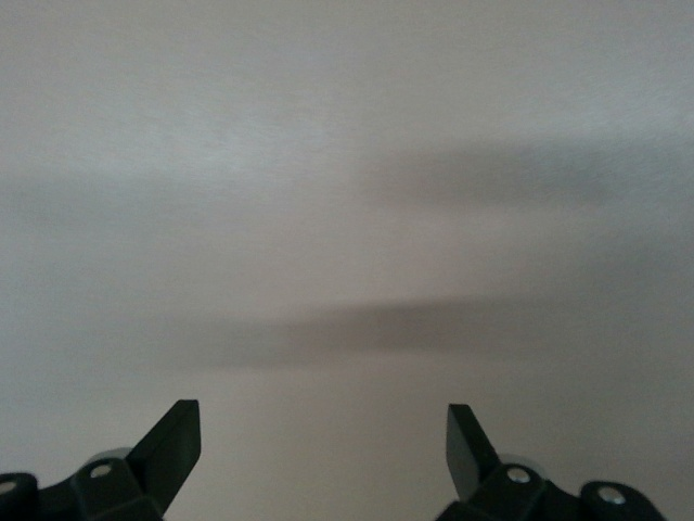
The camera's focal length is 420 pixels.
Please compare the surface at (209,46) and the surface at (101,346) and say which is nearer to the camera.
surface at (209,46)
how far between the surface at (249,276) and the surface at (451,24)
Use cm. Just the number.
17.3
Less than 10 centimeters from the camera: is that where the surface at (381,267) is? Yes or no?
No
